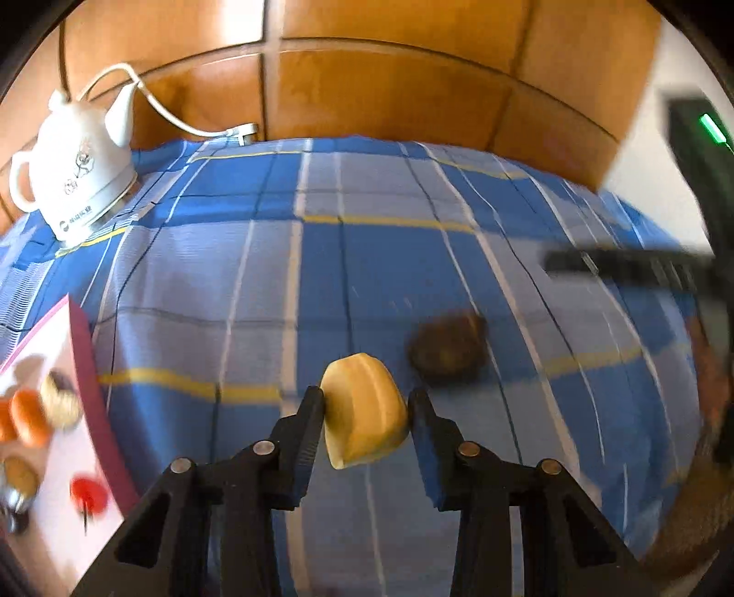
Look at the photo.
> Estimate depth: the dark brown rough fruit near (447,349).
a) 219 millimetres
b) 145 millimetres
b)
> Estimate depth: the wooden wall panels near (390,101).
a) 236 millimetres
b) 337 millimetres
b)
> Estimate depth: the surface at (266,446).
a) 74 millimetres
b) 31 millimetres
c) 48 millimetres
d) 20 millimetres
a)
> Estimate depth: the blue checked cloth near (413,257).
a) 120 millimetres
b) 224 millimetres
b)
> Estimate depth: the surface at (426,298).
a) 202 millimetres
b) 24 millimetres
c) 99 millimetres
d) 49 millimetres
a)
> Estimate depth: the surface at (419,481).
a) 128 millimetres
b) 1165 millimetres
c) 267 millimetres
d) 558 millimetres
a)
